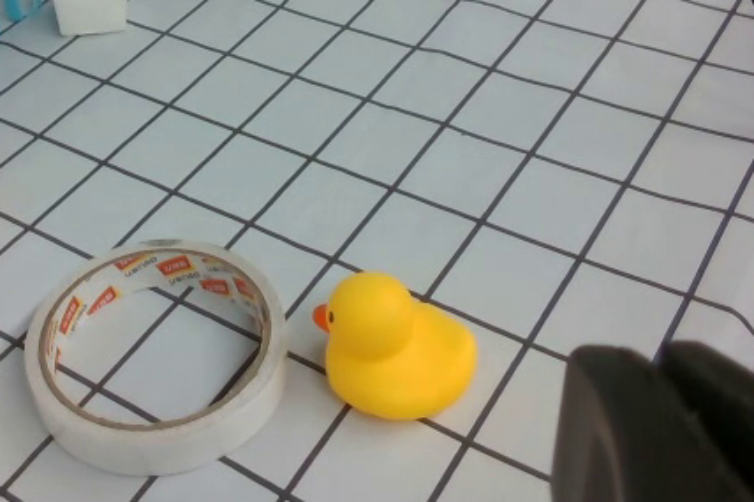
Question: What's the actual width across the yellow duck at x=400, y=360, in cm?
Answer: Maybe 5.4 cm.

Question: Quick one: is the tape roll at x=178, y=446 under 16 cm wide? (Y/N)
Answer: Y

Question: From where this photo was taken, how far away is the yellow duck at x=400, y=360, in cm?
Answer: Roughly 35.8 cm.

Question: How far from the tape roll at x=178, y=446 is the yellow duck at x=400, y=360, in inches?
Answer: They're about 3.1 in apart.

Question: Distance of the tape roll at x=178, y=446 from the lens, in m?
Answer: I'd estimate 0.348 m.

